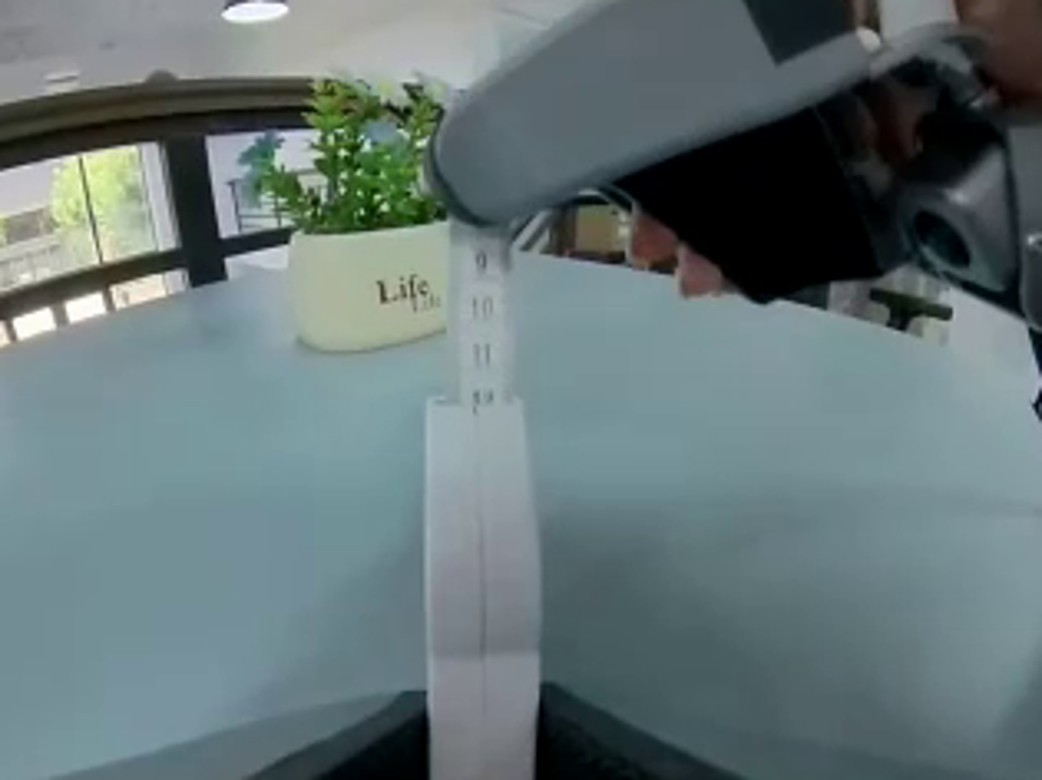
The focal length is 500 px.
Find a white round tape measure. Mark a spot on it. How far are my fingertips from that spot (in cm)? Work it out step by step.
Where the fingertips would meet: at (509, 683), depth ≈ 11.0 cm
White round tape measure: at (484, 596), depth ≈ 9.4 cm
Ahead = object depth - fingertip depth = 9.4 - 11.0 = -1.6 cm
Right of the fingertips ≈ -0.6 cm
Down from the fingertips ≈ -2.6 cm
Distance = sqrt(ahead^2 + right^2 + down^2) = sqrt((-1.6)^2 + (-0.6)^2 + (-2.6)^2) = 3.1 cm
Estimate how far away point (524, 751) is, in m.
0.09
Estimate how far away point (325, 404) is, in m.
0.26
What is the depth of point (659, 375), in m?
0.29
